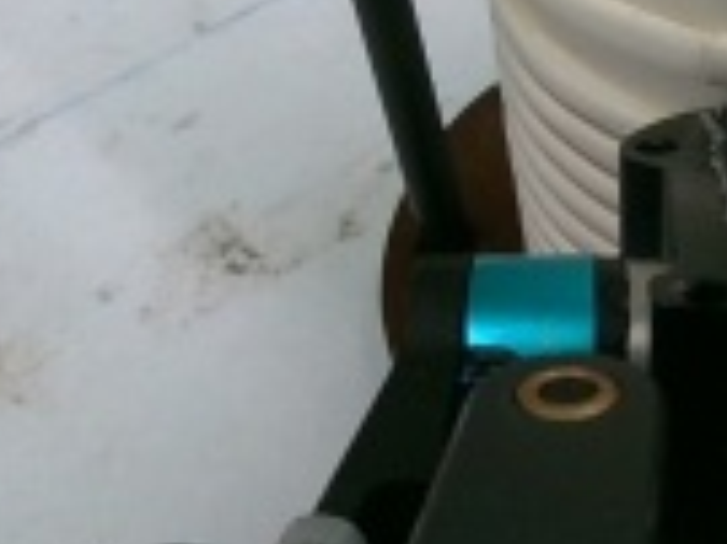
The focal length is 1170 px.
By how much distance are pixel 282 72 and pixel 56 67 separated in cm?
4.2

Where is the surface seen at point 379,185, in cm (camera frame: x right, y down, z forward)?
(0.3, -1.3, 18.6)

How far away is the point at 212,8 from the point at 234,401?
95 mm

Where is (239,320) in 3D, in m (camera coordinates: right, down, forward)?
(-0.016, 0.007, 0.173)

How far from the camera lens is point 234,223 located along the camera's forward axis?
0.614 ft

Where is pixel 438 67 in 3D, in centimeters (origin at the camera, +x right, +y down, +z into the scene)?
(1.4, -3.5, 20.5)

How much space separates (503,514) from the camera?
59 mm

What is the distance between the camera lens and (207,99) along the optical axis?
8.25 inches

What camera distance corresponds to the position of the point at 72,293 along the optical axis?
0.184 meters

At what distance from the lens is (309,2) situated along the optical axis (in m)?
0.225

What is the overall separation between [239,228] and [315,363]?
0.101 ft

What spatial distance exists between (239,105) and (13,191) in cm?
3.8

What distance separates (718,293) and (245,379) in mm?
97

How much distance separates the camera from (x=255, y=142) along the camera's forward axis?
20.0 cm

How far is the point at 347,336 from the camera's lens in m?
0.166

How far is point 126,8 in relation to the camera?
0.769ft

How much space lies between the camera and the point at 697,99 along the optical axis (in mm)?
96
